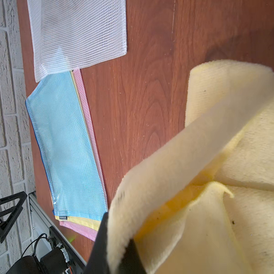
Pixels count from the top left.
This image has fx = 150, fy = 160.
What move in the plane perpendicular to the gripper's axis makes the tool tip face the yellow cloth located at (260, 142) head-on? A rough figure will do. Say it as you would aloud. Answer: Right: twelve centimetres, up: two centimetres.
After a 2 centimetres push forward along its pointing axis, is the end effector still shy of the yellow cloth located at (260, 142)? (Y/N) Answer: Y.
